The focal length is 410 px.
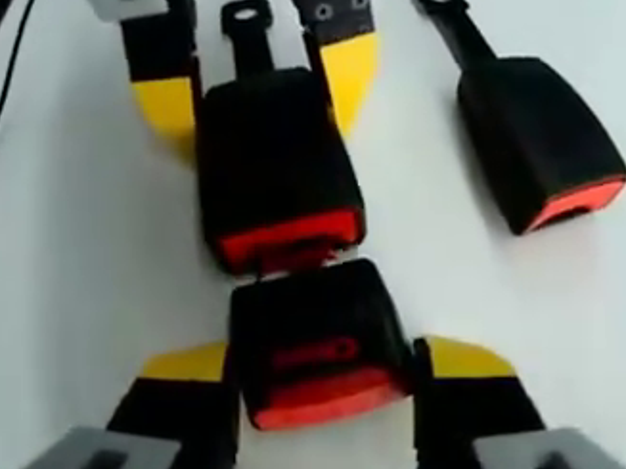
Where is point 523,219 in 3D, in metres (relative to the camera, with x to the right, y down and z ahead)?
(0.076, -0.003, 0.132)

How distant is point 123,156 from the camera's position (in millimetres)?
165

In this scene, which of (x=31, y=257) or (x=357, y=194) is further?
(x=31, y=257)

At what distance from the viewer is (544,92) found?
135 mm

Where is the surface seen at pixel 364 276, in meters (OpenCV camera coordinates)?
(0.015, 0.013, 0.121)

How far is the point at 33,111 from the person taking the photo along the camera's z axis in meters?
0.180

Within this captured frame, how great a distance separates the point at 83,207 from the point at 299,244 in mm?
101

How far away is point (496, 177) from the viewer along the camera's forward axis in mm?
142

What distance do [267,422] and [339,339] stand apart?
33 mm

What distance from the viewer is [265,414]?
10.7 centimetres

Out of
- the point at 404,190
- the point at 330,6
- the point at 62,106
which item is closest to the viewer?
the point at 330,6

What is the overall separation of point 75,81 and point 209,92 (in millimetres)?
104

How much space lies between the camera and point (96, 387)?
12.9 centimetres

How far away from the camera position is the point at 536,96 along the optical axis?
0.134 meters

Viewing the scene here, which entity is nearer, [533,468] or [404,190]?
[533,468]

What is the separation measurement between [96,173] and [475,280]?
0.164 metres

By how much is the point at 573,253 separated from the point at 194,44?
0.535ft

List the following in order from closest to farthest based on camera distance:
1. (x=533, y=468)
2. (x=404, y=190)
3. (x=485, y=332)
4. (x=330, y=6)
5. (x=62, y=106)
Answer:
(x=533, y=468) → (x=330, y=6) → (x=485, y=332) → (x=404, y=190) → (x=62, y=106)

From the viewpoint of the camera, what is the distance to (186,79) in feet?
0.399

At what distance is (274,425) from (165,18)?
0.416 feet

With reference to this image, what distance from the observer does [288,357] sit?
0.358ft

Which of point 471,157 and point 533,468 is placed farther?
point 471,157

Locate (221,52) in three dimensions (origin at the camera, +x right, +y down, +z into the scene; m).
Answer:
(-0.047, -0.091, 0.186)
